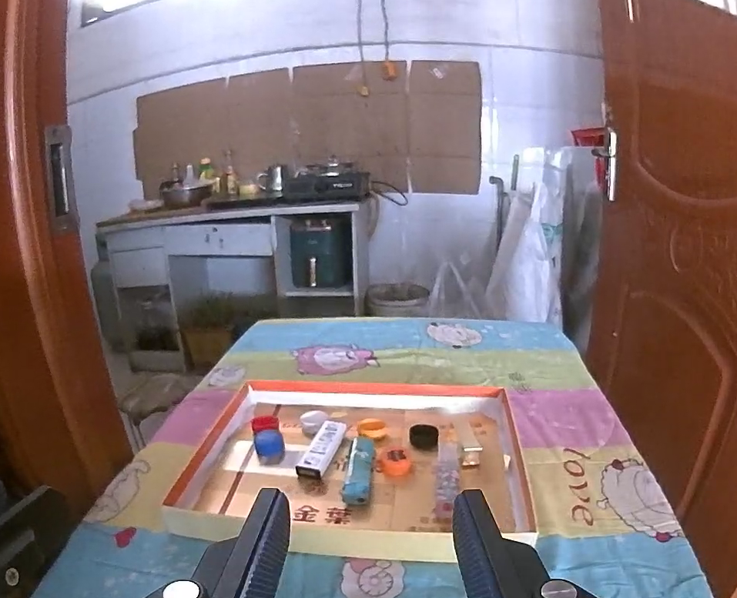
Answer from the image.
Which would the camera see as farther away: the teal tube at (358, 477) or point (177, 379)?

point (177, 379)

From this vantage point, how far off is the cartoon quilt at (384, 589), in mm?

~292 mm

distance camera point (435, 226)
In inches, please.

~88.6 in

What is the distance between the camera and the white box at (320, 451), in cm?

~42.9 cm

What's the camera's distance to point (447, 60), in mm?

~2059 mm

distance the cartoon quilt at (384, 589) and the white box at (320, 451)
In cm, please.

~16.1 cm

